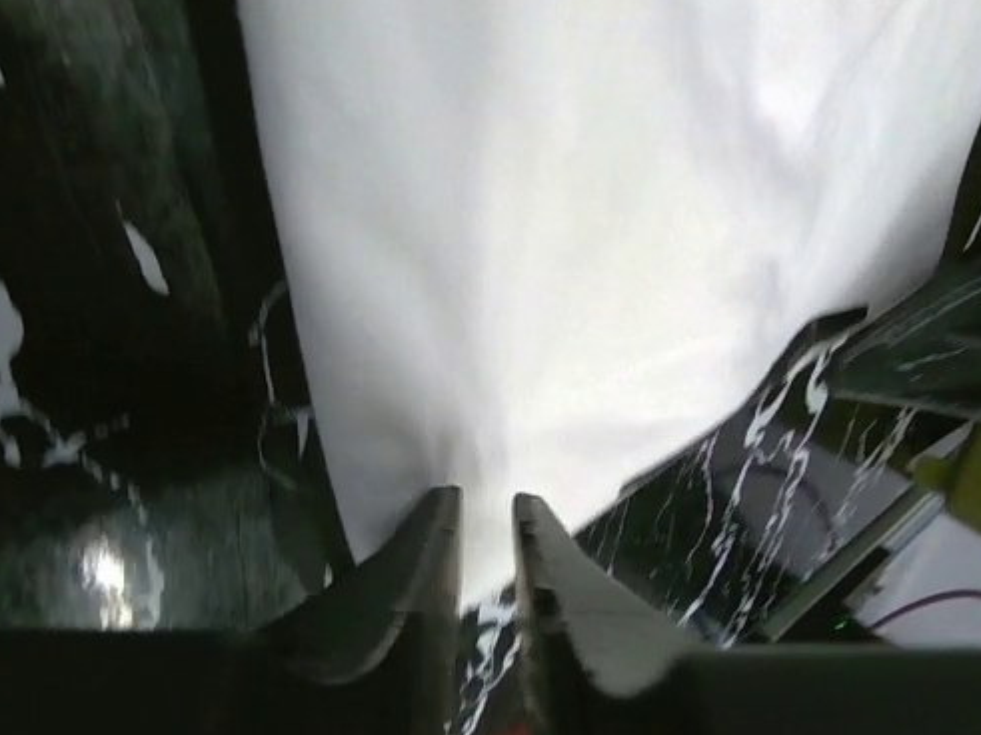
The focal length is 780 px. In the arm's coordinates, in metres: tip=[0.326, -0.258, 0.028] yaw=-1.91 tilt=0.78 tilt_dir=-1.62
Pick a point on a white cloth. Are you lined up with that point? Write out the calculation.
White cloth: pixel (582, 162)
Where the gripper would land if it went straight down: (419, 460)
Gap right in the image ≈ 0.043 m
Gap up in the image ≈ 0.052 m
Image right, in the arm's axes = (cos(yaw), sin(yaw)) = (cos(-1.91), sin(-1.91)) = (-0.333, -0.943)
Image up, in the arm's axes = (-sin(yaw), cos(yaw)) = (0.943, -0.333)
Move = gap right × image right + gap up × image up = 0.043 × (-0.333, -0.943) + 0.052 × (0.943, -0.333) = (0.035, -0.058) m
Target = tip + move = (0.326, -0.258) + (0.035, -0.058) = (0.361, -0.316) m
Distance to move = √(0.035² + (-0.058)²) = 0.068 m
Lined up (within 0.02 m)? 0.068 ≥ 0.02, so no
